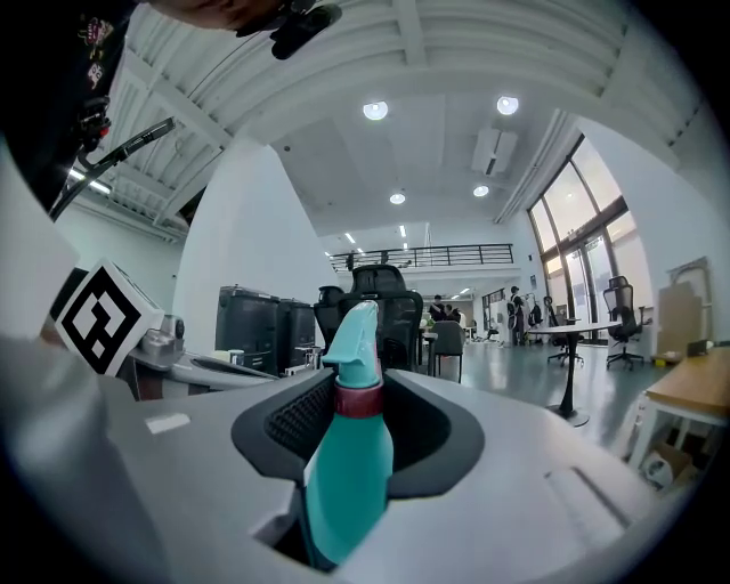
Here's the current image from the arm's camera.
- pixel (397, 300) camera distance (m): 0.88
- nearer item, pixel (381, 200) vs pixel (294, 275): pixel (294, 275)
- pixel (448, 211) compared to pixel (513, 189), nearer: pixel (513, 189)
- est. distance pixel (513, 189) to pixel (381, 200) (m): 4.42
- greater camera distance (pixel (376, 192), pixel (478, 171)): pixel (376, 192)
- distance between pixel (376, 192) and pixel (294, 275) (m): 4.53
